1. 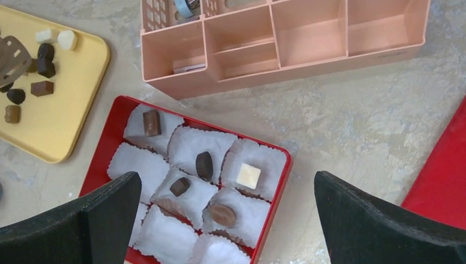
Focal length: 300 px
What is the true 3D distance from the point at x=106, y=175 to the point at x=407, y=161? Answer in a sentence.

That's roughly 403 millimeters.

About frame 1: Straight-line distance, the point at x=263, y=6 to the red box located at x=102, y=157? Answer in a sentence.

They're about 289 millimeters apart.

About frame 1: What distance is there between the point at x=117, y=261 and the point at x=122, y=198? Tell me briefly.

Best guess: 25 millimeters.

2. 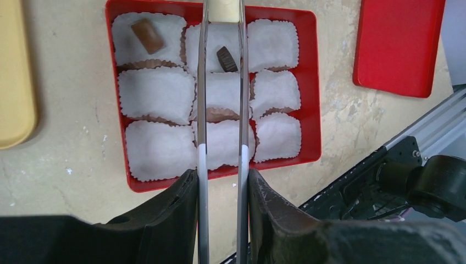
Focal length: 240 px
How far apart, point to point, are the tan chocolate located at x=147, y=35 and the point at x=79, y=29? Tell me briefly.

Just about 76 millimeters.

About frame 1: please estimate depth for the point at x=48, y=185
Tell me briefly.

About 479 millimeters.

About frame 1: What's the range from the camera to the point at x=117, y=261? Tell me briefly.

115 millimeters.

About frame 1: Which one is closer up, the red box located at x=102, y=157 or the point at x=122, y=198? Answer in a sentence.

It looks like the point at x=122, y=198 is nearer.

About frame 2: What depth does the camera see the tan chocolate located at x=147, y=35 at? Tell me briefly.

Around 277 millimeters.

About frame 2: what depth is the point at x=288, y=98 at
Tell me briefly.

About 343 millimeters.

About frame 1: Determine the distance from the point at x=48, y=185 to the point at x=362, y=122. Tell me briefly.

Around 489 millimeters.

